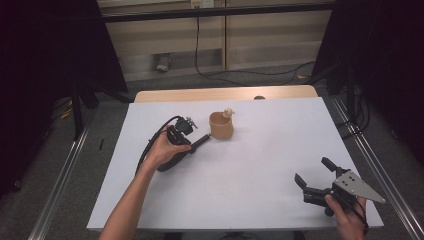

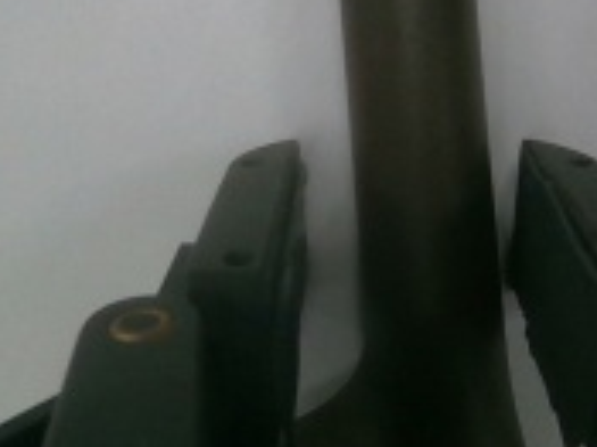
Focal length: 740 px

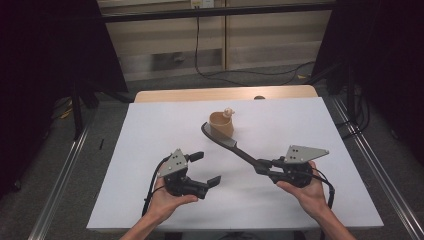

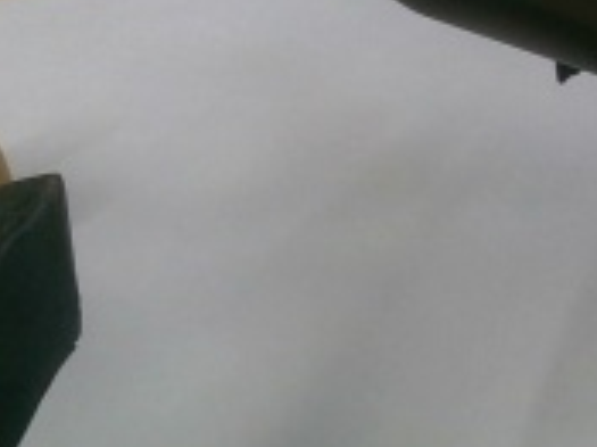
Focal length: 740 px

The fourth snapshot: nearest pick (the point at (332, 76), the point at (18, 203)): the point at (18, 203)
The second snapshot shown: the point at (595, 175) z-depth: 83 mm
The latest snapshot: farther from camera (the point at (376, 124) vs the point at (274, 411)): the point at (376, 124)
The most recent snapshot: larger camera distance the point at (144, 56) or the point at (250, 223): the point at (144, 56)
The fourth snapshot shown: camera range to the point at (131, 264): 270 mm
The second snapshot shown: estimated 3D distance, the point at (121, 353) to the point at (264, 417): 16 mm
